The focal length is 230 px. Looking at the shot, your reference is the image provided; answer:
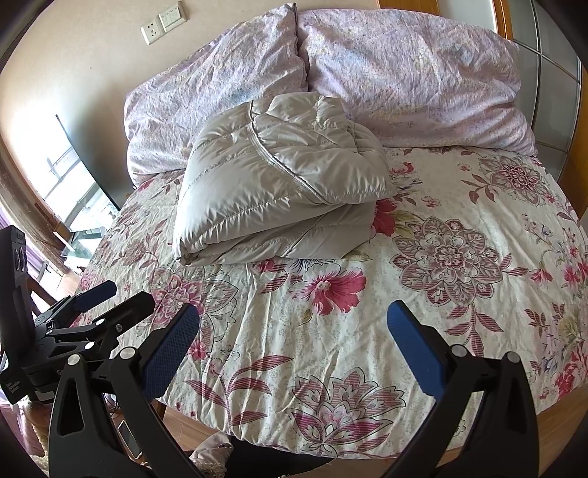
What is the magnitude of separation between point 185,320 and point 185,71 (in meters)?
0.638

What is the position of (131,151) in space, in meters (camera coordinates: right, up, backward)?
(-0.538, 0.291, -0.570)

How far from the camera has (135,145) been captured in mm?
556

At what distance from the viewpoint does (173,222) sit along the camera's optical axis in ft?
1.375

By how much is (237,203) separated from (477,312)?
29.2 centimetres

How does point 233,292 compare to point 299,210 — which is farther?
point 233,292

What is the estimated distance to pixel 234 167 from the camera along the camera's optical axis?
255mm

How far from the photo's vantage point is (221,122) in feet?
1.121

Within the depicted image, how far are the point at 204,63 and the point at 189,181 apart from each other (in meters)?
0.378

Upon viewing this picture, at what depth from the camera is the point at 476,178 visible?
0.969ft

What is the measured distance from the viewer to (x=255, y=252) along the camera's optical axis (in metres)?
0.274

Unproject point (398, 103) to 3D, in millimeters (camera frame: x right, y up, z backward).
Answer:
(212, 272, -361)

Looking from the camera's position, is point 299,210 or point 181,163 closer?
point 299,210

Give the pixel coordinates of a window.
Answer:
(74, 191)

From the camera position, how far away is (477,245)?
0.741 feet

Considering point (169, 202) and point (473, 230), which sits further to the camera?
point (169, 202)

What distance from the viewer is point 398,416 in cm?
14.5

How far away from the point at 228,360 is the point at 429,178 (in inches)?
15.65
